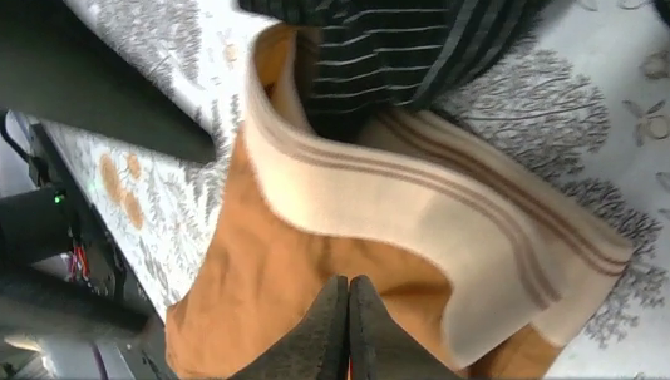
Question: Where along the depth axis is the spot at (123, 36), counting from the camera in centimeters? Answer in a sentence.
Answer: The spot at (123, 36) appears at a camera distance of 34 cm.

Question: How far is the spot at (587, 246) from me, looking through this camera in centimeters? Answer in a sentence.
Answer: From the lens, the spot at (587, 246) is about 14 cm away.

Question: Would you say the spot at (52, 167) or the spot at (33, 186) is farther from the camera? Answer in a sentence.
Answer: Looking at the spot at (52, 167) and the spot at (33, 186), the one further back is the spot at (33, 186).

